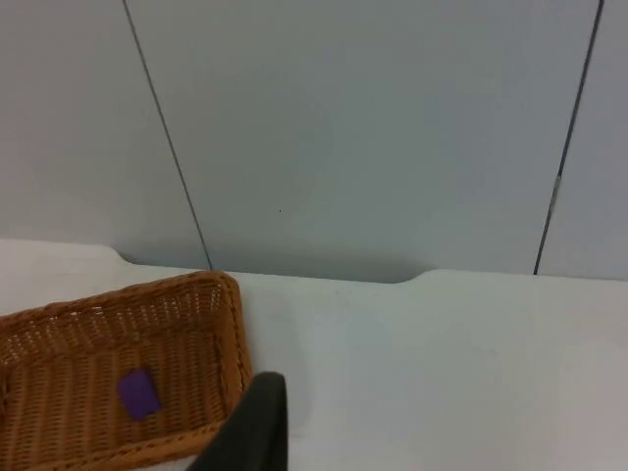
Query: How much does the purple block @ (138, 393) measure along its longest side (inches)?
Result: 1.9 inches
Query: How far off is the purple block @ (138, 393) from whoever took this picture (inches)?
Result: 23.6 inches
Query: How far off is the basket @ (59, 432) from whoever took this picture (inches)?
Result: 23.8 inches
